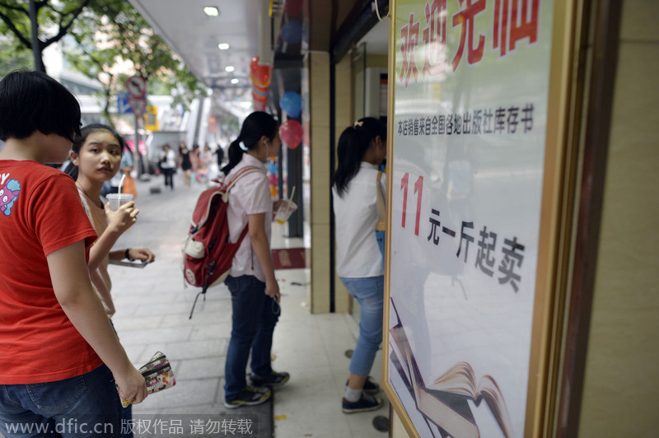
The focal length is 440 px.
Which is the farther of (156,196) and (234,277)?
(156,196)

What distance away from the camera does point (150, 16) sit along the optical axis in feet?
18.1

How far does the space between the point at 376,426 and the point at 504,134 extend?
2.27 meters

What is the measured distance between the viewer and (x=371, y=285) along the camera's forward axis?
2451 mm

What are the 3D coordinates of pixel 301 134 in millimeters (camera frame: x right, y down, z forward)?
(-331, -1012, 5227)

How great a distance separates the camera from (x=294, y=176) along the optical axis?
24.9 feet

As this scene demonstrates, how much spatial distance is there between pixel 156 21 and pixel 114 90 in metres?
8.27

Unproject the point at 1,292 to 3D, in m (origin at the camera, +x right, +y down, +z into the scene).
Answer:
(-0.96, 0.22, 1.28)

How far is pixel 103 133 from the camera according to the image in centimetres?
212

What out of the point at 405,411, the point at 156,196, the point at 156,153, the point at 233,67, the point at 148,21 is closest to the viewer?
the point at 405,411

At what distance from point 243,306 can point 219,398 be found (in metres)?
0.80

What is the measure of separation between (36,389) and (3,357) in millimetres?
132

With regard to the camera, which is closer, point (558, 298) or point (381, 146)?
point (558, 298)

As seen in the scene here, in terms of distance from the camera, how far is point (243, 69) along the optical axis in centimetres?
968

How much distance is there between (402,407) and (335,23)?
2.67 meters

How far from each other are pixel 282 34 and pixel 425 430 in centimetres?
322

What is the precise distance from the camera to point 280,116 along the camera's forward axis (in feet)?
30.3

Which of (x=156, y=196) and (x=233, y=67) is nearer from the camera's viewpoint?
(x=233, y=67)

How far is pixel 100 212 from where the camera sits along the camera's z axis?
2.09 meters

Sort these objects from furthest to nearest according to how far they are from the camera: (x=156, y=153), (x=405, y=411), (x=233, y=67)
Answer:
1. (x=156, y=153)
2. (x=233, y=67)
3. (x=405, y=411)

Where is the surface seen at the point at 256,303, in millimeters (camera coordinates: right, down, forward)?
(-438, 507, 2621)

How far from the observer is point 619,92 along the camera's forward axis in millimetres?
649

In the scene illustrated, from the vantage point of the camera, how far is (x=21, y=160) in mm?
1257
